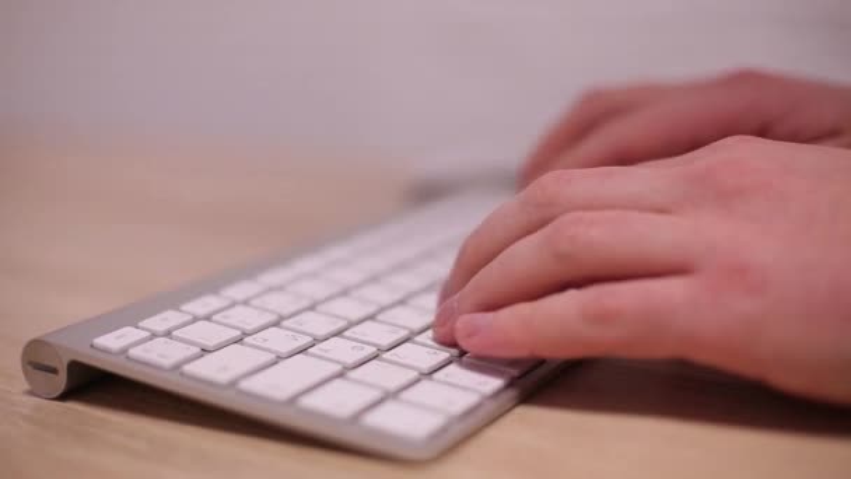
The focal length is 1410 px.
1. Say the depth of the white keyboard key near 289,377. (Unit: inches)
15.7
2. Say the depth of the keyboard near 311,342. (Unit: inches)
16.9
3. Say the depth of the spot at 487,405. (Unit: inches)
15.7
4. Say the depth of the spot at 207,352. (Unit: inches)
16.4
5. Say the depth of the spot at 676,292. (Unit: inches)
15.3
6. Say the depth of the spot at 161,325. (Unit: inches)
17.0
